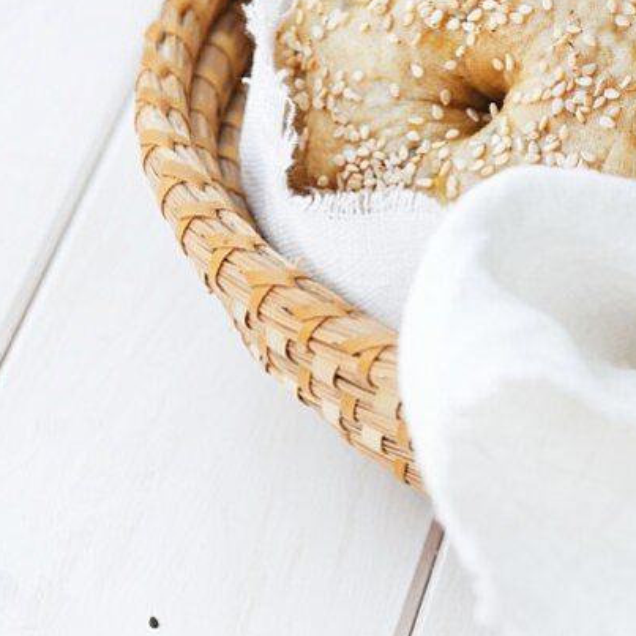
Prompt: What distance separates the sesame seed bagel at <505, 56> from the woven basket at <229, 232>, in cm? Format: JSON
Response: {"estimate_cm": 7.6}

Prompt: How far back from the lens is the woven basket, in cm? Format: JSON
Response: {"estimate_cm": 67.0}

